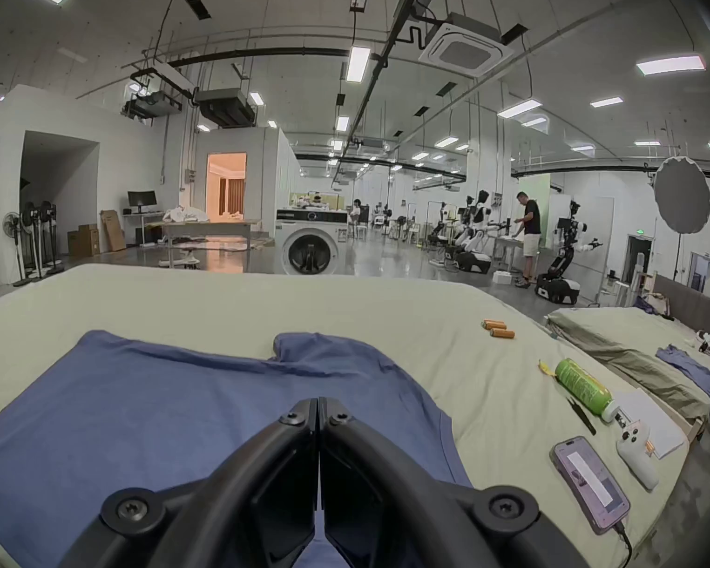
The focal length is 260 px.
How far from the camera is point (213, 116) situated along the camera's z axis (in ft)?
15.726

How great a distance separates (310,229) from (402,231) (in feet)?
20.260

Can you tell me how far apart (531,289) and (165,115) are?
8782 millimetres

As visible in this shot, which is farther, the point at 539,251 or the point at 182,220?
the point at 539,251

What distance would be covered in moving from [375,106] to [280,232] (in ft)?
27.612

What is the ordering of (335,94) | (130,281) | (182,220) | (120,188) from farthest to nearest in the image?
(335,94)
(120,188)
(182,220)
(130,281)

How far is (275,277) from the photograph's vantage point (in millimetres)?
1007

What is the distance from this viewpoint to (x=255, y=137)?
5.880 meters

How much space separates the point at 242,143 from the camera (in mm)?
5867

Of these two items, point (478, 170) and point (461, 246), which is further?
point (478, 170)

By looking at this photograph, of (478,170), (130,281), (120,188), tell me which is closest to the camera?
(130,281)

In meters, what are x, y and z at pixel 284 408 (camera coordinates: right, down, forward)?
(-0.096, 0.174, 0.335)

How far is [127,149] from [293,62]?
16.086 feet

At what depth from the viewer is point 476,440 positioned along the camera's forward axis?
0.300m

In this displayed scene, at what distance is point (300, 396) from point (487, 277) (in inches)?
188.05

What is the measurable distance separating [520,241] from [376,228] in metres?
4.275

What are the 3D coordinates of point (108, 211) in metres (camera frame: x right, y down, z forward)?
(-4.923, -1.519, 3.615)

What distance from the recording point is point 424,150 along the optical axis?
310.46 inches

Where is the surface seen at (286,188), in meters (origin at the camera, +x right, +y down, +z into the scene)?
(-1.988, -2.841, 7.303)

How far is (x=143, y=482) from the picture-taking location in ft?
0.537

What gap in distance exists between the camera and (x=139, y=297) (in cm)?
62.9

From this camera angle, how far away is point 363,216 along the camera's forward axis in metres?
7.736

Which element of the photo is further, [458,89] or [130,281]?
[458,89]
